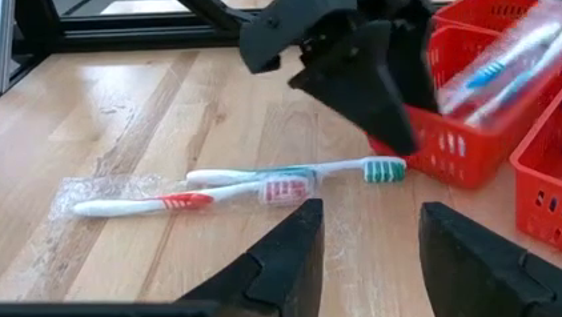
Q: Tell me how far it is between the spot at pixel [368, 213] and the spot at pixel [137, 181].
A: 327 mm
B: 172 mm
A: B
Q: Work out which of the spot at pixel [59, 76] and the spot at pixel [109, 231] is closer to the camera.
A: the spot at pixel [109, 231]
B: the spot at pixel [59, 76]
A: A
Q: What is the distance between the camera and the spot at pixel [368, 213]?
A: 602 mm
B: 282 mm
A: B
Q: Give the 3D distance separating the spot at pixel [59, 76] and the spot at pixel [446, 167].
A: 417 mm
B: 47 mm
C: 201 mm
D: 97 mm
A: A
Q: Find the distance between the spot at pixel [280, 191] and the camera.
A: 173 mm
B: 302 mm
C: 914 mm
D: 525 mm
A: B
Q: Please compare the spot at pixel [137, 181] and the spot at pixel [446, 167] and say which is nearer to the camera.
A: the spot at pixel [446, 167]
B: the spot at pixel [137, 181]
A: A
Q: what depth is the spot at pixel [481, 91] at
A: 592 mm
B: 303 mm
A: B
